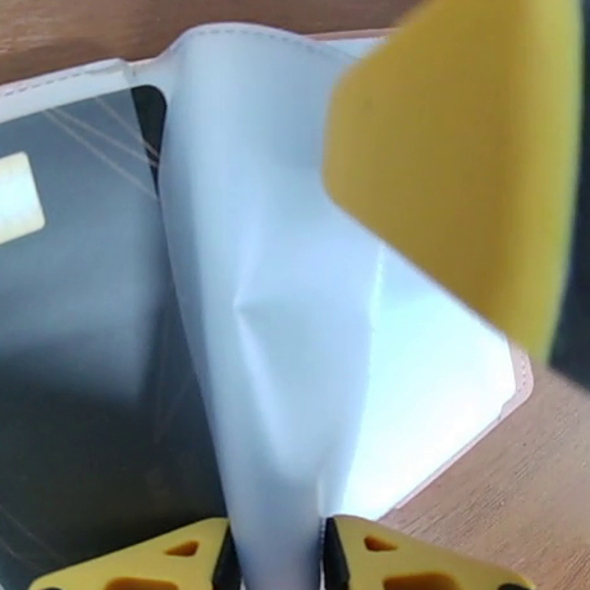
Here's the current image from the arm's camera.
* **Euclidean distance to the black VIP credit card near 3,250 from fingertips:** 6.9 centimeters
